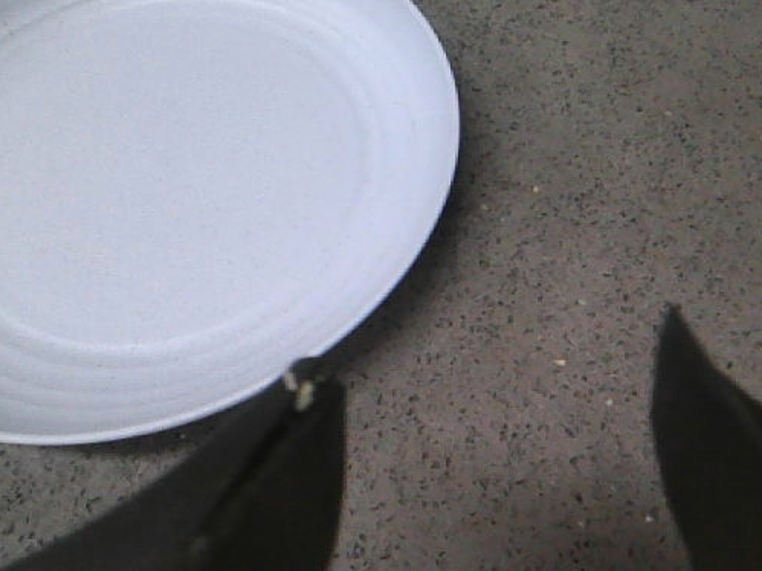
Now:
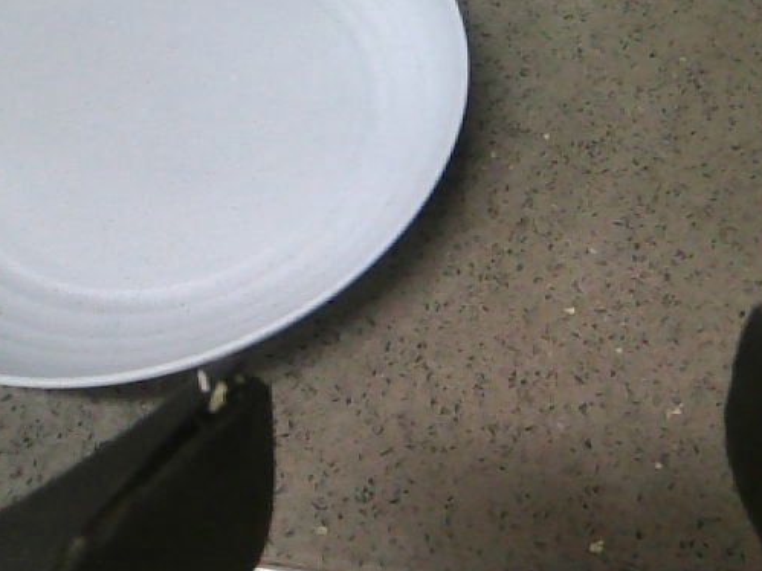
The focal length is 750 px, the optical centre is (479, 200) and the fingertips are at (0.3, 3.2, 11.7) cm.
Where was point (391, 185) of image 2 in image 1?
[384, 239]
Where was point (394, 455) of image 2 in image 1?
[385, 510]
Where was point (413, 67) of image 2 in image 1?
[406, 123]
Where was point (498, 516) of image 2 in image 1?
out of view
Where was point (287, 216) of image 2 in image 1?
[282, 269]
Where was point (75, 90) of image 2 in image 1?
[74, 147]
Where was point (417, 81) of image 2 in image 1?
[410, 137]
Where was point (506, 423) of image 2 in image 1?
[497, 477]
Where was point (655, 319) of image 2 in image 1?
[644, 371]
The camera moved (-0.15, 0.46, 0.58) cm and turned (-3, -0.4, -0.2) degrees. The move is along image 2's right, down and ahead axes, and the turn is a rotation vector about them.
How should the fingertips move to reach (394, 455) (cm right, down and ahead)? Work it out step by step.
In image 1: (385, 510)
Lens distortion: small, but the point shifts too little to triangulate reliably
Depth ≈ 22.8 cm
Right of the camera = (x − centre x) × depth ÷ focal length = (394 − 479) × 22.8 ÷ 750 = -2.6 cm
Down from the camera = (y − centre y) × depth ÷ focal length = (455 − 200) × 22.8 ÷ 750 = 7.8 cm
From the fingertips = (right, down, depth) − fingertips = (-2.6, 7.8, 22.8) − (0.3, 3.2, 11.7) = (-2.9, 4.6, 11.1) cm
If I closed now, would that point be between the fingertips? no
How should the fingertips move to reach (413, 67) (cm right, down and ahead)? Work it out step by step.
In image 1: (406, 123)
Lens distortion: small, but the point shifts too little to triangulate reliably
Depth ≈ 28.7 cm
Right of the camera = (x − centre x) × depth ÷ focal length = (413 − 479) × 28.7 ÷ 750 = -2.5 cm
Down from the camera = (y − centre y) × depth ÷ focal length = (67 − 200) × 28.7 ÷ 750 = -5.1 cm
From the fingertips = (right, down, depth) − fingertips = (-2.5, -5.1, 28.7) − (0.3, 3.2, 11.7) = (-2.8, -8.3, 17.0) cm
If I closed now, would that point be between the fingertips? no
